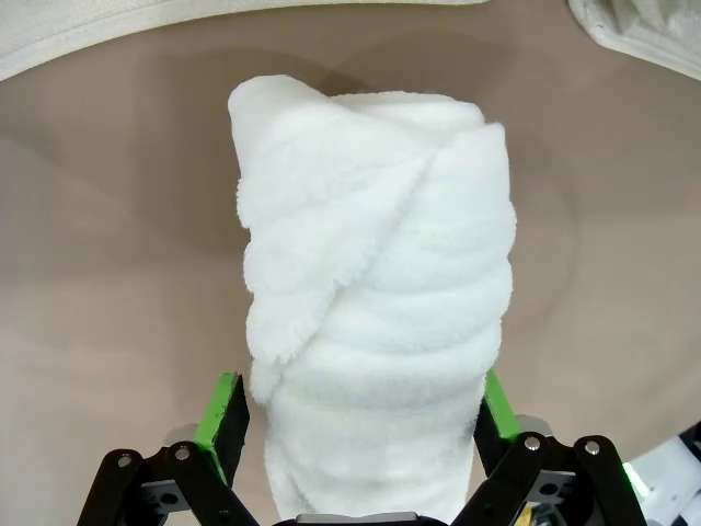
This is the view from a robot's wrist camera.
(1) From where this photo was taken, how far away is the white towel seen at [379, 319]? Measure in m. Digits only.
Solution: 0.090
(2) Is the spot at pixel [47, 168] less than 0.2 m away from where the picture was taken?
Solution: yes
